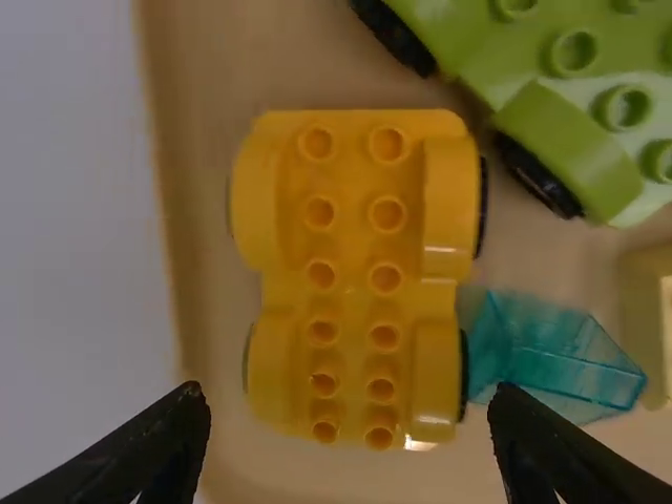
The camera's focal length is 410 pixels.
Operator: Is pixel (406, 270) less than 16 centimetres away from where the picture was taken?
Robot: Yes.
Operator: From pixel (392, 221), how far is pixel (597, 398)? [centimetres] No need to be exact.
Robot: 8 centimetres.
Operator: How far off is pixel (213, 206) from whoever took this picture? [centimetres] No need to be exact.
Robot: 13 centimetres.
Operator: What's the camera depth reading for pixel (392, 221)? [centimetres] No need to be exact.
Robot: 10 centimetres.
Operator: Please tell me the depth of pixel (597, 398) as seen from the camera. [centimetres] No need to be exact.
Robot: 11 centimetres.
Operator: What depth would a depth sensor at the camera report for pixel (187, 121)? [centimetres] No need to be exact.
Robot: 12 centimetres.
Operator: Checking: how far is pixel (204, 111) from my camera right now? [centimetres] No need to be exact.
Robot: 12 centimetres.
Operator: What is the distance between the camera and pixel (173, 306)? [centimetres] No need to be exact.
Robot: 15 centimetres.
